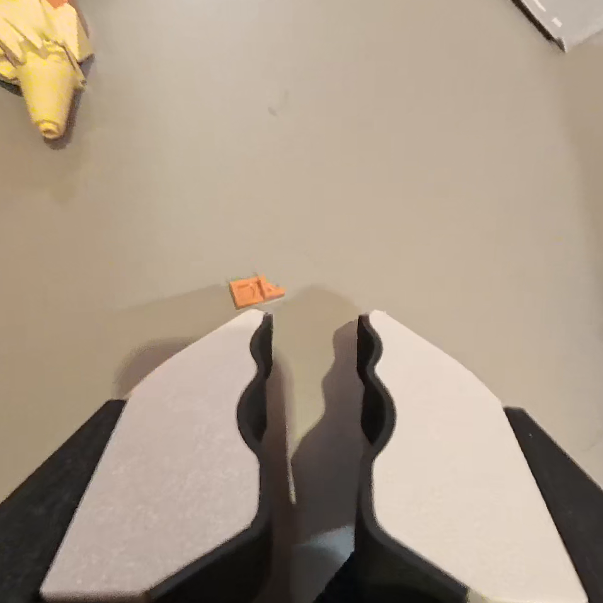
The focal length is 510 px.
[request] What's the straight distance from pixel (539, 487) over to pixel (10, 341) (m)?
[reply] 0.141 metres or so.
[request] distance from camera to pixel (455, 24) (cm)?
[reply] I'd estimate 19.3 centimetres.
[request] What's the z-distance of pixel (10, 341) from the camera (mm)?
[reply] 148 millimetres.
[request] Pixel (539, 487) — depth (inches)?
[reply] I'd estimate 3.0 inches.
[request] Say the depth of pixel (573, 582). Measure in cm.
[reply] Roughly 6.1 centimetres.
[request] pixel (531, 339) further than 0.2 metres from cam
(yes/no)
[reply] No
